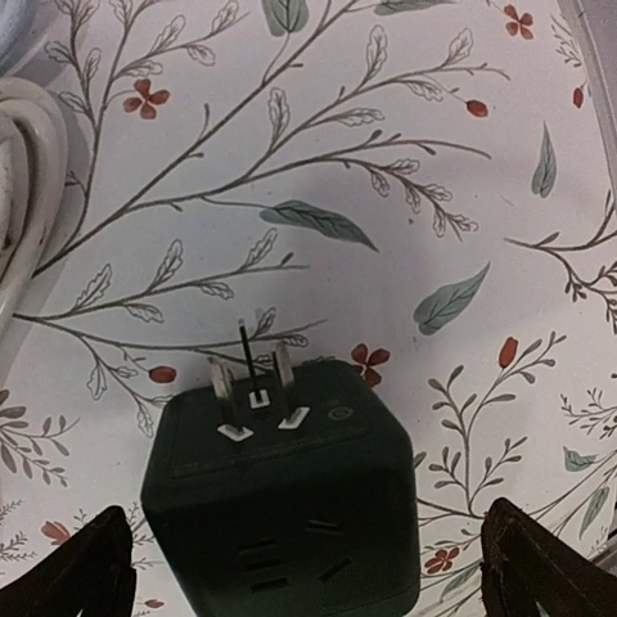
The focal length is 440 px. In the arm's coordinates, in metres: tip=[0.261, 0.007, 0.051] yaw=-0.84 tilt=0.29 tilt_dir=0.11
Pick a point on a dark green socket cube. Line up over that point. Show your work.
Dark green socket cube: pixel (278, 523)
Going straight down, the gripper lands at: (306, 532)
Error right in the image ≈ -0.009 m
Error up in the image ≈ 0.014 m
Image right, in the arm's axes = (cos(yaw), sin(yaw)) = (cos(-0.84), sin(-0.84)) = (0.667, -0.745)
Image up, in the arm's axes = (-sin(yaw), cos(yaw)) = (0.745, 0.667)
Move = error right × image right + error up × image up = -0.009 × (0.667, -0.745) + 0.014 × (0.745, 0.667) = (0.004, 0.016) m
New position = tip + move = (0.261, 0.007) + (0.004, 0.016) = (0.265, 0.023) m
Length of the move = √(0.004² + 0.016²) = 0.016 m
Lined up already (within 0.02 m)? 0.016 < 0.02, so yes
